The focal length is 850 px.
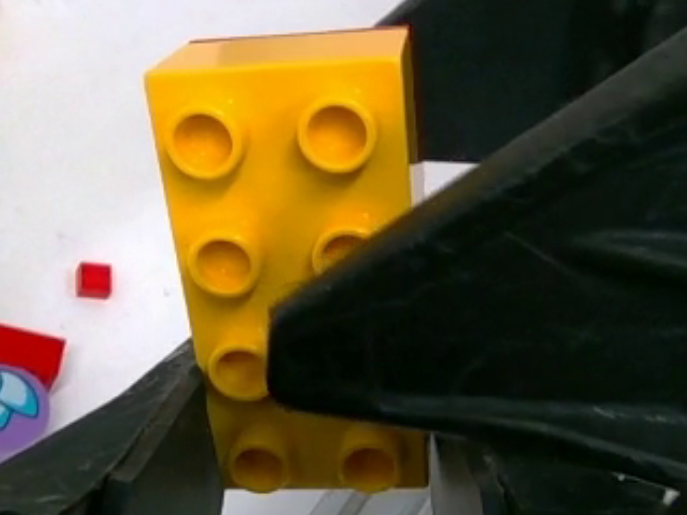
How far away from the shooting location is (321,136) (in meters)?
0.10

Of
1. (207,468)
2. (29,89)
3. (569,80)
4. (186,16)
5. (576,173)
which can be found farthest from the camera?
(186,16)

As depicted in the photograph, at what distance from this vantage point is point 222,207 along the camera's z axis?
0.11 m

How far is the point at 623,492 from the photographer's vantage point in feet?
0.26

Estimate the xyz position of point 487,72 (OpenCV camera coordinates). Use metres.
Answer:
(0.027, -0.035, 0.158)

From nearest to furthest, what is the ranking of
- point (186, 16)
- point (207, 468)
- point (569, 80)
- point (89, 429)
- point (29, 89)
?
point (89, 429) < point (207, 468) < point (569, 80) < point (29, 89) < point (186, 16)

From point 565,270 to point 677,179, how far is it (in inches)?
0.52

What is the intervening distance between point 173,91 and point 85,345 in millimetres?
347

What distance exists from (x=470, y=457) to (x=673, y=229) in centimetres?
3.3

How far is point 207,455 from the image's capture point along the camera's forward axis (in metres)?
0.12

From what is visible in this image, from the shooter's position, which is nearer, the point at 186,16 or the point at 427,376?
the point at 427,376

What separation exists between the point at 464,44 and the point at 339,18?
0.52m

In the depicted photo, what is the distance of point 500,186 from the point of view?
0.08m

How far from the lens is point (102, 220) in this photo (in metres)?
0.47

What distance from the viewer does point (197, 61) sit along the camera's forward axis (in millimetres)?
105

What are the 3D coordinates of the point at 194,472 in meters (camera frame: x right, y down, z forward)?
(-0.020, 0.029, 0.114)

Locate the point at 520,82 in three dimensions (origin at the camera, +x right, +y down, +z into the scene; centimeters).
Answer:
(3.3, -3.3, 15.9)

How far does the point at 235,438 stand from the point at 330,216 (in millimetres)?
39

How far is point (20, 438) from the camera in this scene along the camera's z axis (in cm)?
36.0

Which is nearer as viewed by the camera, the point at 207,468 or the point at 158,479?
the point at 158,479

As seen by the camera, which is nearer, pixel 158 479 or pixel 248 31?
pixel 158 479

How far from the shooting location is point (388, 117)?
101 mm
